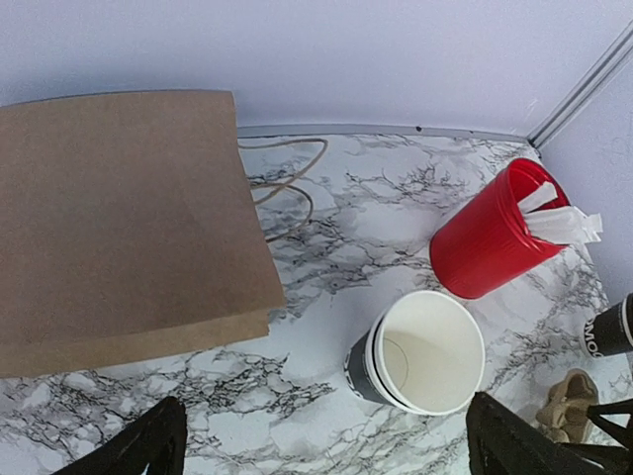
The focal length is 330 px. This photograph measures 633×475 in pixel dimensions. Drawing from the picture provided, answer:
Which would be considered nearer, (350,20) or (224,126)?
(224,126)

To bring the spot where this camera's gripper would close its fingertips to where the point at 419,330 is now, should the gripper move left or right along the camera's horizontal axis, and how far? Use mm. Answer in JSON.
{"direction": "right", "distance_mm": 85}

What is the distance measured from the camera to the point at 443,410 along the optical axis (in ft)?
0.648

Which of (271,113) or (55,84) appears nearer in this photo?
(55,84)

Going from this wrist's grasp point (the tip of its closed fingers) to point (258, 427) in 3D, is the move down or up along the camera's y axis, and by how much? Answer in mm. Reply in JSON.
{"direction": "down", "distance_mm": 116}

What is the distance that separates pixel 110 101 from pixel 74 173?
0.326 feet

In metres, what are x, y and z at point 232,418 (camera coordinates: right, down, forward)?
(-0.082, 0.159, 0.271)

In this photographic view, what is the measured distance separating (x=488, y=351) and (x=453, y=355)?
15.6cm

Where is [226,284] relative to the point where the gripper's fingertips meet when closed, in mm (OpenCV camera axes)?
(-64, -27, 118)

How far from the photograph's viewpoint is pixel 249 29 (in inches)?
12.13

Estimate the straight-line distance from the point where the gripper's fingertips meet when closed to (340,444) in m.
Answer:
0.236

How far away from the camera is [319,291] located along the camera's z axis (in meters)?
0.349

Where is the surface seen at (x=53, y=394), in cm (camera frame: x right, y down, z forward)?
(-26.2, 14.6, 23.0)

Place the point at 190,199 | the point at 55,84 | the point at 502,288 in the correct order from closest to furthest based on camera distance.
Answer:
the point at 190,199, the point at 55,84, the point at 502,288

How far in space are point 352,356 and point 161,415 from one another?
0.707 feet

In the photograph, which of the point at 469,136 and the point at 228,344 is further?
the point at 469,136

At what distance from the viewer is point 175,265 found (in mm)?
208

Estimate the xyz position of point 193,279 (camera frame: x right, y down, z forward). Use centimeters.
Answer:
(-8.4, 2.3, 20.6)

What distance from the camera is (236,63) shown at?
0.345 metres

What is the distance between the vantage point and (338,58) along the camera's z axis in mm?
376

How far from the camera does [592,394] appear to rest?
320 millimetres

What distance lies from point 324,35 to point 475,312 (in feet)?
1.254

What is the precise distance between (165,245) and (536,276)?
494 mm

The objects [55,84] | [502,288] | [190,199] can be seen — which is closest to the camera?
[190,199]

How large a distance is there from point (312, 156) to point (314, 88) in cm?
9.4

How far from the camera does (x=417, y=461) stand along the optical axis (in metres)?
0.287

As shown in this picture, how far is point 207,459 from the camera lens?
0.247m
